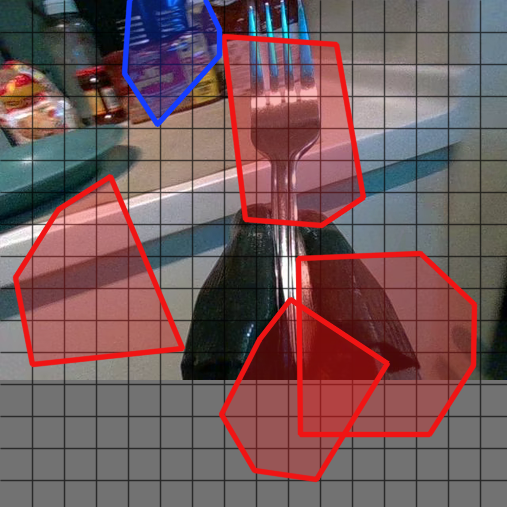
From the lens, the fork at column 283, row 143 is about eleven centimetres away.
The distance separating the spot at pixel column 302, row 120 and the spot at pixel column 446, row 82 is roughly twenty-four centimetres.
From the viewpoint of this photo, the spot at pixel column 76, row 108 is fifty-eight centimetres away.
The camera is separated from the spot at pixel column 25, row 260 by twenty-four centimetres.
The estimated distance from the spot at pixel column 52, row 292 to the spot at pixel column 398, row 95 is thirty-eight centimetres.
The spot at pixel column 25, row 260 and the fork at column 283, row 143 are twenty-four centimetres apart.
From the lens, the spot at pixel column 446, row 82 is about twenty-eight centimetres away.
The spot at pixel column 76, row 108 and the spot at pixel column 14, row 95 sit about ten centimetres from each other.
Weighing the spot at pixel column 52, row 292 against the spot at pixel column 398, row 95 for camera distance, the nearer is the spot at pixel column 52, row 292.
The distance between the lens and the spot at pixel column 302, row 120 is twelve centimetres.
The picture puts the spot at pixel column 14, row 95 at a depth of forty-nine centimetres.
